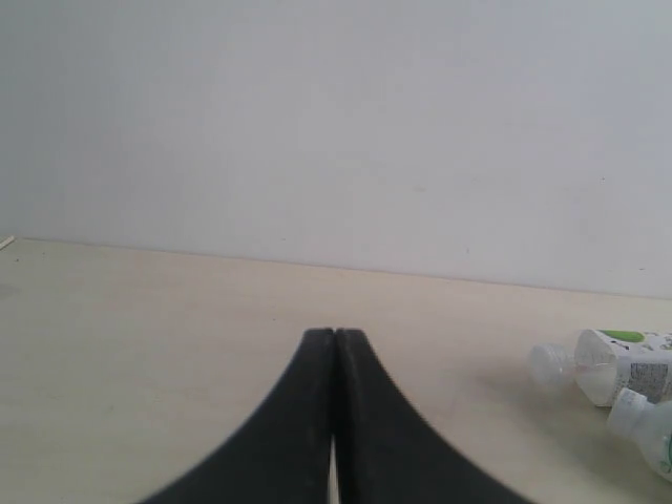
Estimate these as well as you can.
What distance is the white-green bottle at (x=637, y=420) from the camera at?
(a) 0.098 meters
(b) 0.158 meters
(c) 0.416 meters
(d) 0.256 meters
c

Estimate how far the white-green bottle at (x=637, y=420) sits to the left or right of the gripper tips.
(a) 0.240 meters to the left
(b) 0.240 meters to the right
b

Give the vertical distance between the gripper's pointing direction and the white-green bottle at (x=637, y=420) in the hand-mounted camera view.
(a) 0.217 meters down
(b) 0.217 meters up
a

